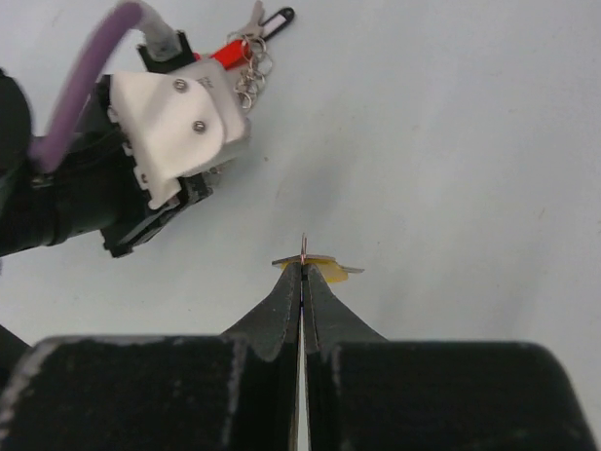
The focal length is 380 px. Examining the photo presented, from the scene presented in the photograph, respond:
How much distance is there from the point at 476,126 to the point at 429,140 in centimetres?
4.1

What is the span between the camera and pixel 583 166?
289 mm

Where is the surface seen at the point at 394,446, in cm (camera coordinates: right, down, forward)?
(0.7, 1.7, 2.8)

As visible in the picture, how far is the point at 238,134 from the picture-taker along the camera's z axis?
17.1cm

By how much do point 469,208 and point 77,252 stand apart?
0.36m

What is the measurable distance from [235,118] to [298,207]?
0.17 m

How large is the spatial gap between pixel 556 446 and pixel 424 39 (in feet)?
1.26

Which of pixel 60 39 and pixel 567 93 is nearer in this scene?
pixel 567 93

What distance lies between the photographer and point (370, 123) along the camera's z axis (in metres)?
0.34

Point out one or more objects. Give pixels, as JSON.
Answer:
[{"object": "yellow-headed key", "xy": [326, 271]}]

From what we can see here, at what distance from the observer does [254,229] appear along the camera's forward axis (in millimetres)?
332

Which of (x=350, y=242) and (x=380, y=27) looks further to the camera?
(x=380, y=27)

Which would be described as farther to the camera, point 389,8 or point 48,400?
point 389,8

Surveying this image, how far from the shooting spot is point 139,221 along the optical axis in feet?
0.70

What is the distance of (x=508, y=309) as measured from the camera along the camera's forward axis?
0.27 metres

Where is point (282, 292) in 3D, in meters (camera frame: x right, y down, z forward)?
(-0.005, 0.019, 0.109)

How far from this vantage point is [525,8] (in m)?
0.33

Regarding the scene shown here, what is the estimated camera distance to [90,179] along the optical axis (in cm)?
19.7
